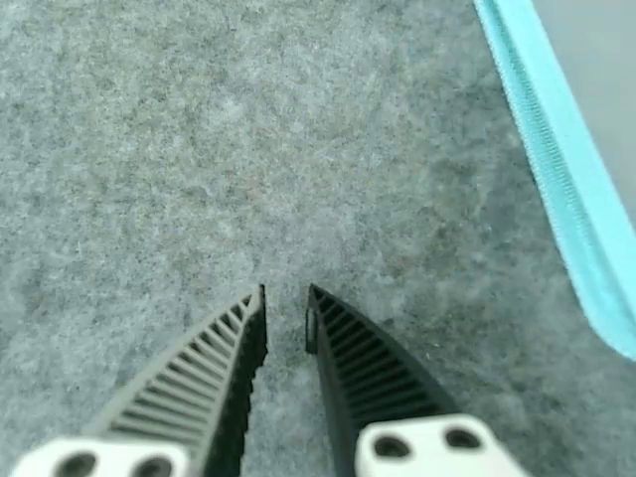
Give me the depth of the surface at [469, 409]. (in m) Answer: 0.139 metres.
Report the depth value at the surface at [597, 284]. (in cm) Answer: 14.4 centimetres.
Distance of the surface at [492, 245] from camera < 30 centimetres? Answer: Yep.
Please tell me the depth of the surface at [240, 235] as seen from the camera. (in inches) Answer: 6.1 inches.
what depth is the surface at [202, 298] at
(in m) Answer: 0.149 metres.
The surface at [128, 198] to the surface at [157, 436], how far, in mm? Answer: 100 millimetres.
